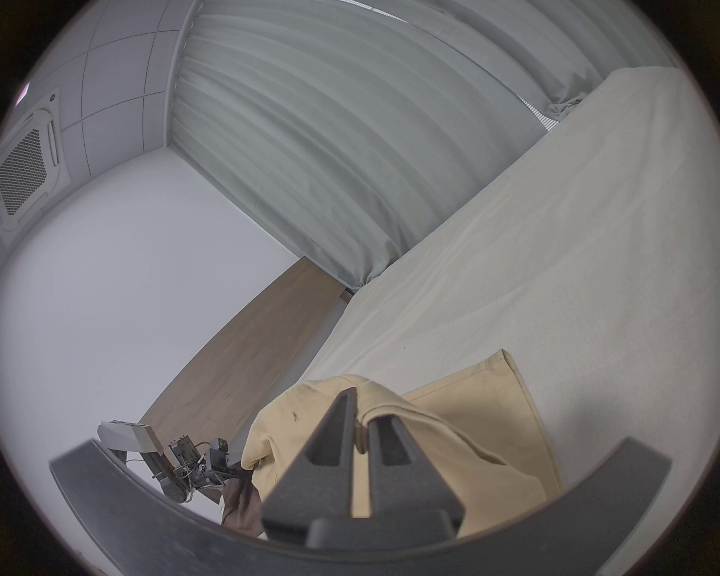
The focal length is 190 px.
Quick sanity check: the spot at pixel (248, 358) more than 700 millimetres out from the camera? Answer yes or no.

yes

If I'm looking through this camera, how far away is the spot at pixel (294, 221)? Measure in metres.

1.24 metres

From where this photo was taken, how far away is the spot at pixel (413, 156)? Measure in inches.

30 inches

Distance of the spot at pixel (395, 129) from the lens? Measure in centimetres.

70 centimetres

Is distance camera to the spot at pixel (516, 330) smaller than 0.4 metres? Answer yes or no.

yes

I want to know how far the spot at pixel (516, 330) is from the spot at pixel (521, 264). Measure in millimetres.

126 millimetres

